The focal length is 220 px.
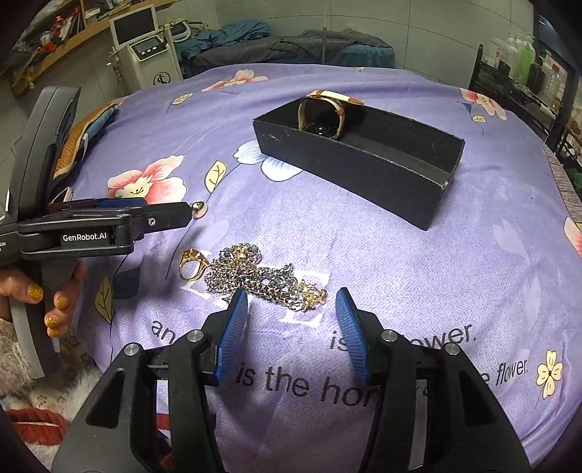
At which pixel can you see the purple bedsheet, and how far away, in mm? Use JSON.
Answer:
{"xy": [418, 262], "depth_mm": 130}

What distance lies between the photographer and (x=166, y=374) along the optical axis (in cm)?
6.1

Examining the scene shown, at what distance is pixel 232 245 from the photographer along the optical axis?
0.165 metres

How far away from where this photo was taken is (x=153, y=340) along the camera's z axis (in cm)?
11.7

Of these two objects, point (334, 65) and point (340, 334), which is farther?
point (334, 65)

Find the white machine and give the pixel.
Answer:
(147, 47)

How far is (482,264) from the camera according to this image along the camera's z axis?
115 mm

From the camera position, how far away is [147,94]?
20.62 inches

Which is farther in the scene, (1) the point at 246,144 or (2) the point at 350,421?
(1) the point at 246,144

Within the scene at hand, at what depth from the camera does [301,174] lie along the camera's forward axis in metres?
0.207

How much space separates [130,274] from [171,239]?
0.051 metres

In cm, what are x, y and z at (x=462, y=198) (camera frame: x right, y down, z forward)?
(15.7, -3.3, 15.8)

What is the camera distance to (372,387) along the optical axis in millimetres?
81

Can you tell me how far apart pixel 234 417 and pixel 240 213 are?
15.1 cm

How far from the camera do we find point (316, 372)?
0.308 ft

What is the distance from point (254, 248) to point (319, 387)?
0.341 feet

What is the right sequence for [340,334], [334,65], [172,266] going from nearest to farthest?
[340,334]
[172,266]
[334,65]

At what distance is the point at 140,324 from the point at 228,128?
11.18 inches

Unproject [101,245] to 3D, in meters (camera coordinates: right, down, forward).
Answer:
(-0.098, 0.006, 0.085)
